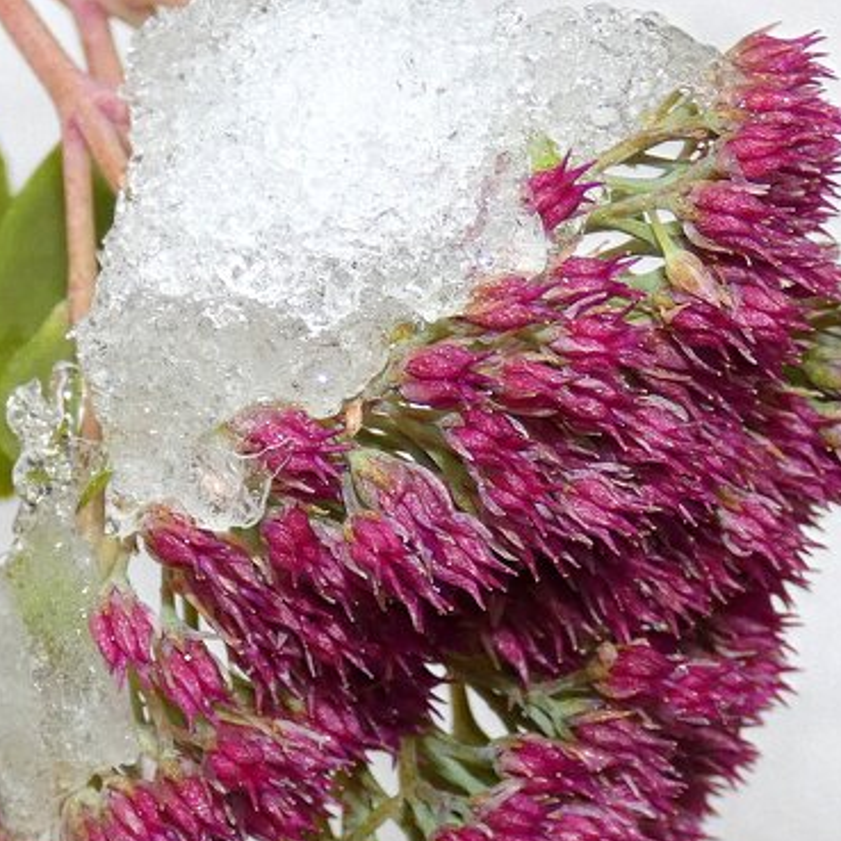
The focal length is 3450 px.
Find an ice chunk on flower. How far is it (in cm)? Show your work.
Location: (327, 199)
Endpoints: (94, 404), (609, 7)
Apparent size = sqrt((609 - 94)^2 + (404 - 7)^2) = 650 px
Real size ≈ 4.2 cm
Depth = focal length * real size / apparent size = 3450 * 4.2 / 650 = 22.3 cm
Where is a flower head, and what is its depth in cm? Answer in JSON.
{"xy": [507, 582], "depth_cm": 22.1}
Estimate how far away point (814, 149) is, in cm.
21.9
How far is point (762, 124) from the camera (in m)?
0.219
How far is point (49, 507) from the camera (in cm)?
22.9
